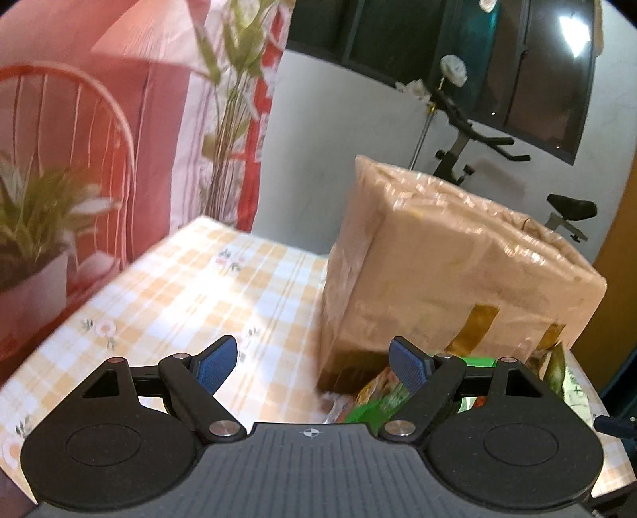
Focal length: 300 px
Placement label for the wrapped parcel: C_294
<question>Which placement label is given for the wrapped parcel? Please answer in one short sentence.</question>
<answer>The placement label for the wrapped parcel is C_294.</answer>
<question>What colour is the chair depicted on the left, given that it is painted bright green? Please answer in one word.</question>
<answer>Red</answer>
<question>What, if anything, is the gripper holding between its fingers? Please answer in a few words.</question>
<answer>Nothing; it appears empty.</answer>
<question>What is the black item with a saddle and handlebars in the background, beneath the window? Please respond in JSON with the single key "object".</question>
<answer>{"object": "exercise bike"}</answer>
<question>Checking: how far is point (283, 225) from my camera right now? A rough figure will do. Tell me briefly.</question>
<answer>Looks like 139 cm.</answer>
